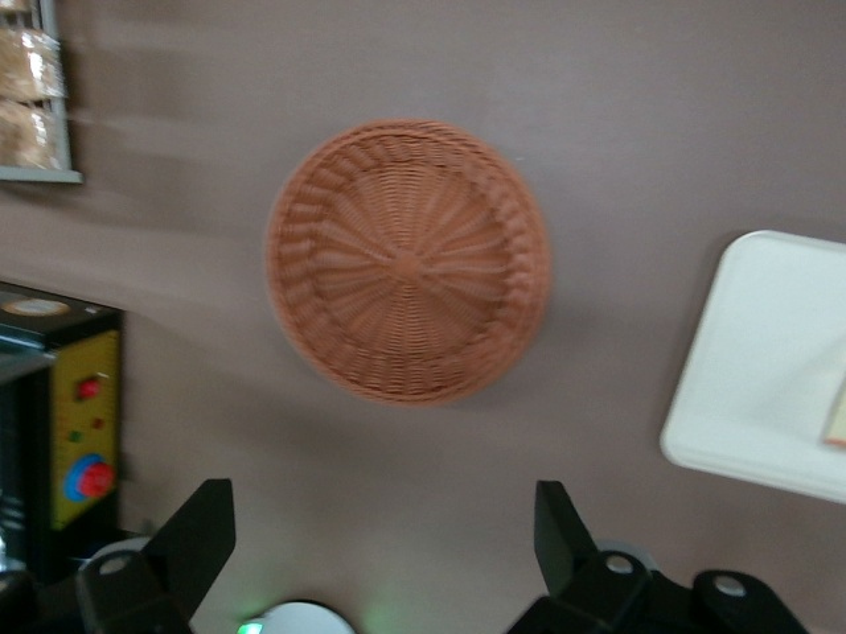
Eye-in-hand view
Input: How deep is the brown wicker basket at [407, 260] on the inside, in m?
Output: 0.05m
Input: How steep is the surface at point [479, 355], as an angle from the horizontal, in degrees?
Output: 46°
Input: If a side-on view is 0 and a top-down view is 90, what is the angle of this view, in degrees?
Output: 74°
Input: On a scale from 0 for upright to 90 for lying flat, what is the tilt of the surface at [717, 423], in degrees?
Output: 90°
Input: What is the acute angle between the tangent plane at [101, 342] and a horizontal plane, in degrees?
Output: 87°
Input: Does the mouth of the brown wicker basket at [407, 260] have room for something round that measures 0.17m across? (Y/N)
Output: Y
